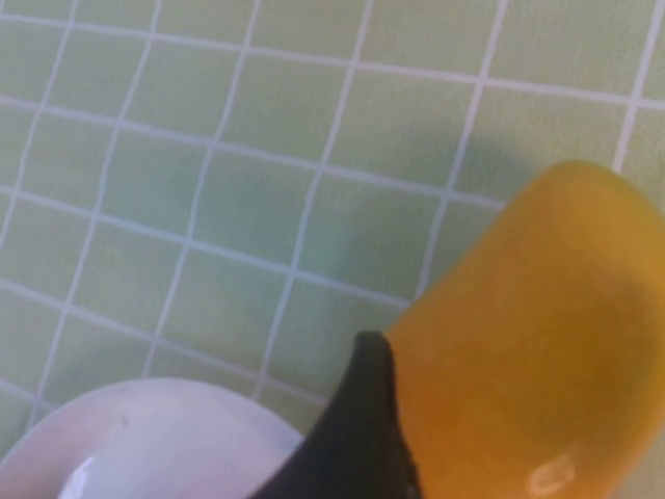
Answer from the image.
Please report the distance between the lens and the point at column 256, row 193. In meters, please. 0.267
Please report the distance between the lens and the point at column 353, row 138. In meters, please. 0.253
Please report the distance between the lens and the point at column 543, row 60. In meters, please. 0.229
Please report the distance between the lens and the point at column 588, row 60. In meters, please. 0.222
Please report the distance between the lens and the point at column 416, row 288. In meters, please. 0.232
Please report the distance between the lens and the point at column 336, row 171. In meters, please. 0.254
